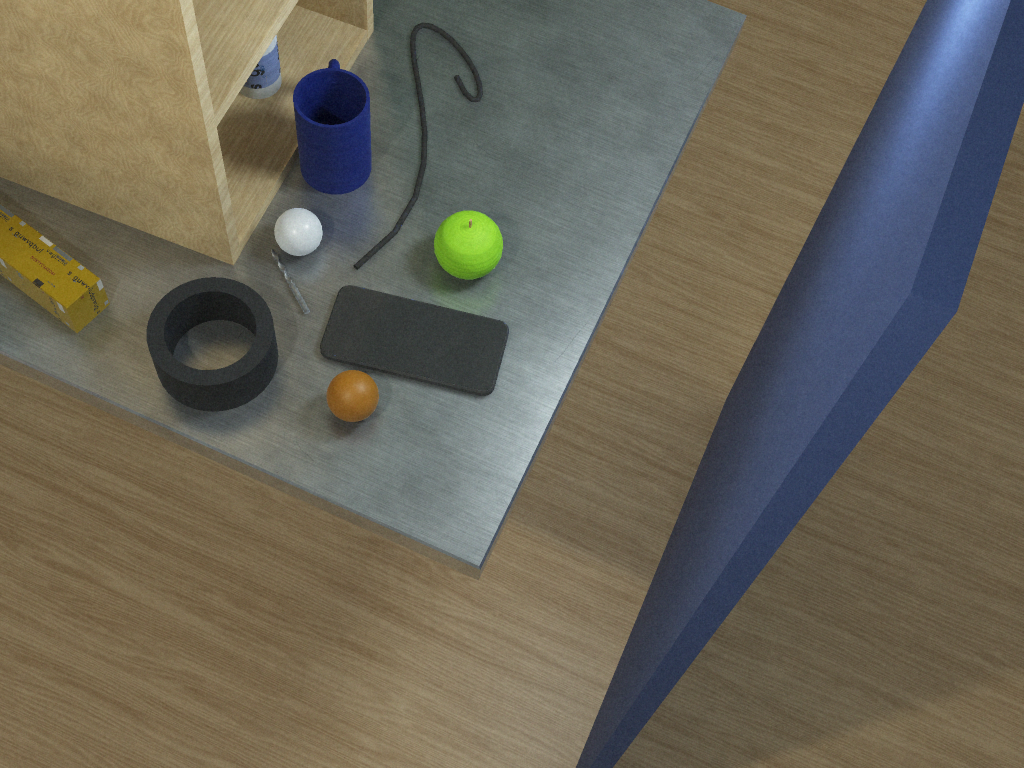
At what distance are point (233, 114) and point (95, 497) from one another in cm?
83.7

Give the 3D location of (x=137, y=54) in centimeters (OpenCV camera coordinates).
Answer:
(-27.4, -24.1, 93.6)

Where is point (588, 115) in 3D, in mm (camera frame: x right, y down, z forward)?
(76, -266, 1269)

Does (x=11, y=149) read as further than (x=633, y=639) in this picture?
No

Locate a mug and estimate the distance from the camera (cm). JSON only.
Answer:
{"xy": [338, 146], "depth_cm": 113.8}

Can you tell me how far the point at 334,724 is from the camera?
173.3cm

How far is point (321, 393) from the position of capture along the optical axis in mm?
1103

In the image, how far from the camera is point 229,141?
120.1 centimetres

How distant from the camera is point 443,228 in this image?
1.13 m

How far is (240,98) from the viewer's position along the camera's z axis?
1.23 m

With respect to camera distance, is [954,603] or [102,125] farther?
[954,603]

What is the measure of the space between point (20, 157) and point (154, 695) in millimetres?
864

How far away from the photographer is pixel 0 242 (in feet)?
3.60

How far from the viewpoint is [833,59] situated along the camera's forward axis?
236.6 centimetres

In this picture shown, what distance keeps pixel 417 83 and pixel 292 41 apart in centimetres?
13.0

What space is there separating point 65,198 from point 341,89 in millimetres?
271

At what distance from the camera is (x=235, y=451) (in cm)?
107.1

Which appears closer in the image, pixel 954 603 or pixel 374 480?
pixel 374 480
